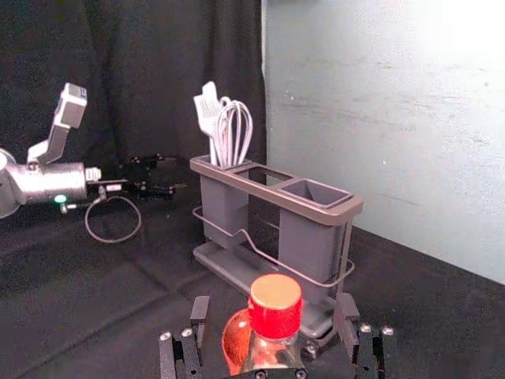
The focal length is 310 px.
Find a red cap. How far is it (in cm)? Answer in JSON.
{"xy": [276, 302], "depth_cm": 15.8}
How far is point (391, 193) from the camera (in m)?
0.822
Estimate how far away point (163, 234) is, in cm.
54.8
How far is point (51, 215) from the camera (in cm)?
61.1
